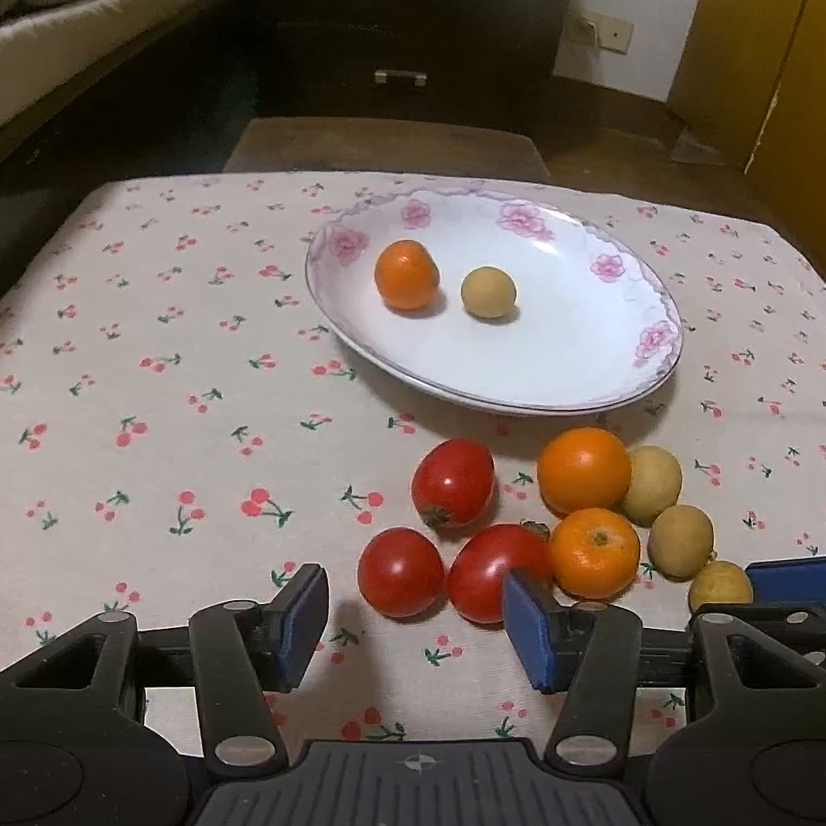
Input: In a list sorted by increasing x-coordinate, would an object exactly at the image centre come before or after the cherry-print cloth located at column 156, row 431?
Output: After
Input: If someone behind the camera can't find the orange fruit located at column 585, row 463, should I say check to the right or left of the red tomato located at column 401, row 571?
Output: Right
